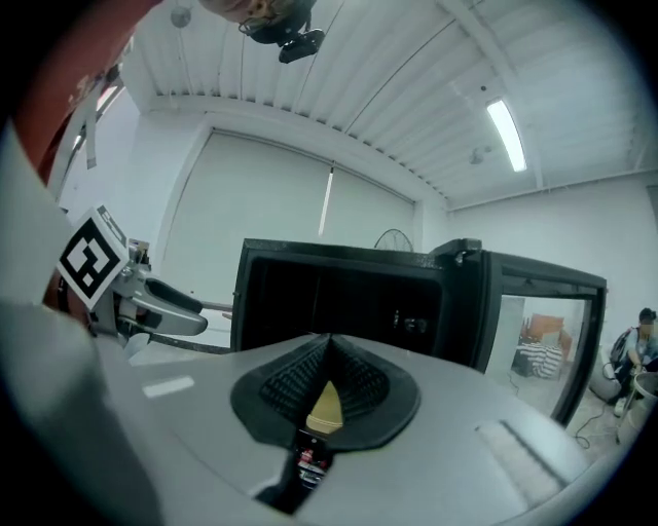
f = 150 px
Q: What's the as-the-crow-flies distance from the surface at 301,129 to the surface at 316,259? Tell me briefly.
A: The distance separating the surface at 301,129 and the surface at 316,259 is roughly 2.05 m.
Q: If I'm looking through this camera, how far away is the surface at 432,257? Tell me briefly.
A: The surface at 432,257 appears at a camera distance of 0.18 m.
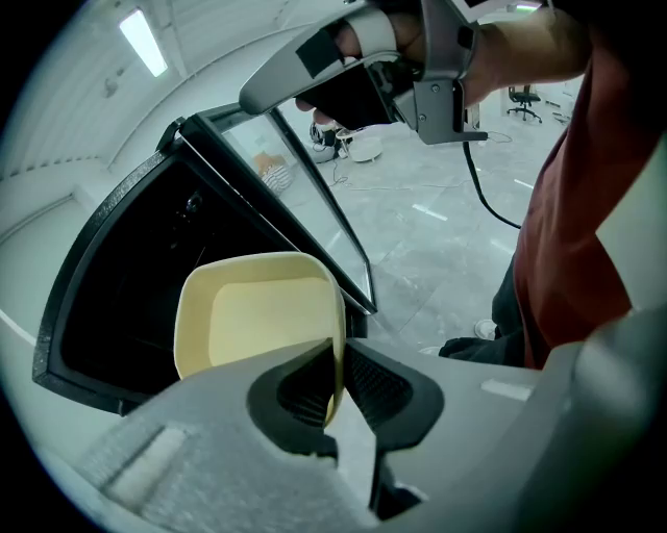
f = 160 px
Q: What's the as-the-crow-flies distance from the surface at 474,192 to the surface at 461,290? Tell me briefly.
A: The distance separating the surface at 474,192 and the surface at 461,290 is roughly 0.92 m.
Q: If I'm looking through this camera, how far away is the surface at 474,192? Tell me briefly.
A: The surface at 474,192 appears at a camera distance of 1.00 m.
